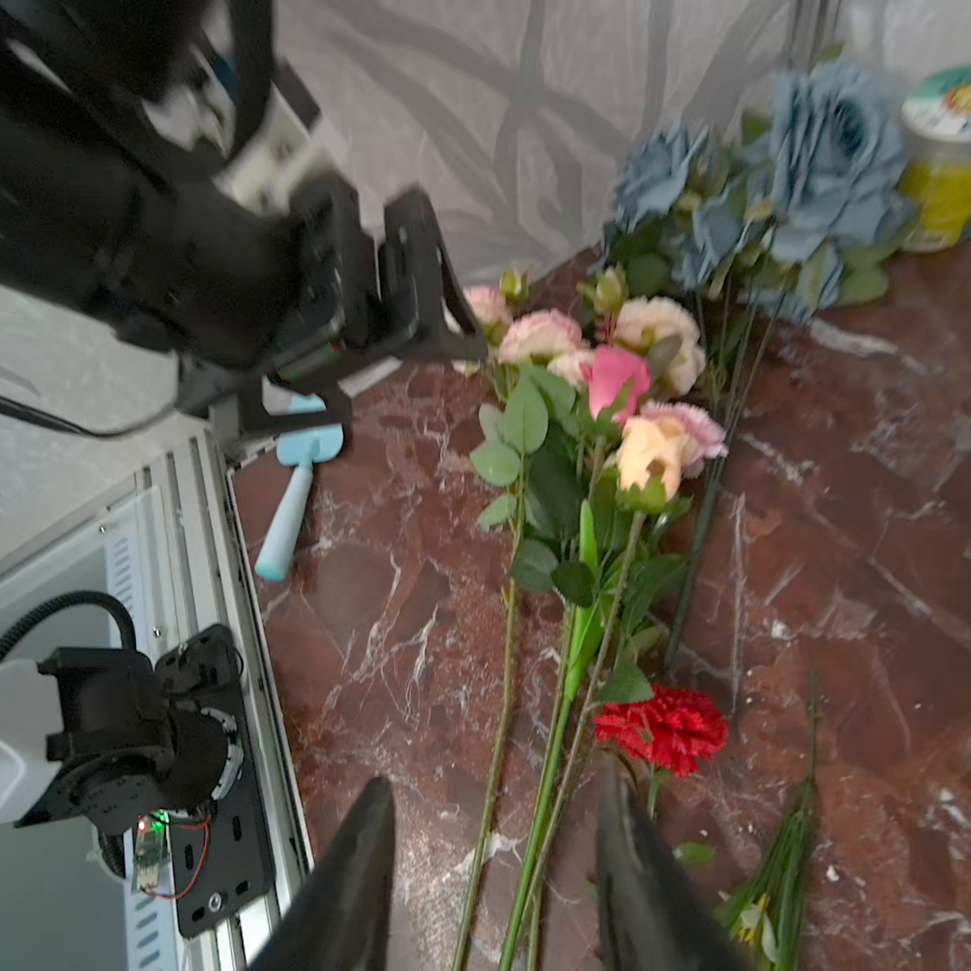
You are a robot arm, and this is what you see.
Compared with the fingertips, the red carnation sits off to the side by 9.7 centimetres right.
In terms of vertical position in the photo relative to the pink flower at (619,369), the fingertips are further down.
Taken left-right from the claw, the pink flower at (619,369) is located 8.6 centimetres right.
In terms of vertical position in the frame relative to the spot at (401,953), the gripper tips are further up.
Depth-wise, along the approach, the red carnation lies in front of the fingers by 15.4 centimetres.
